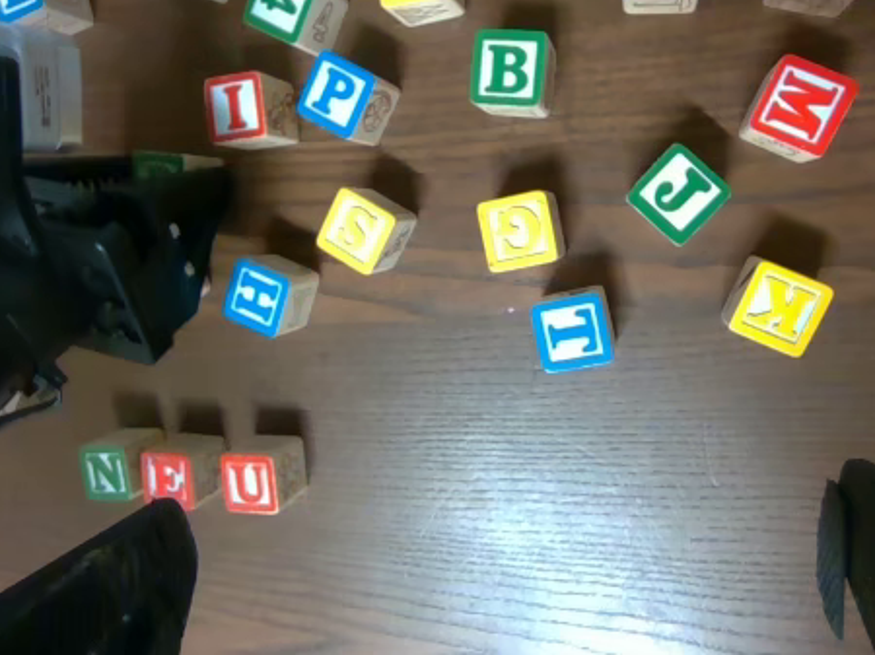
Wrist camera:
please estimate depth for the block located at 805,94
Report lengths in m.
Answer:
0.232
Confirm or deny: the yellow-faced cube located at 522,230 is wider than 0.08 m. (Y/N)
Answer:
N
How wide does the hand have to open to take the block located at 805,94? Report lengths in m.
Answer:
0.031
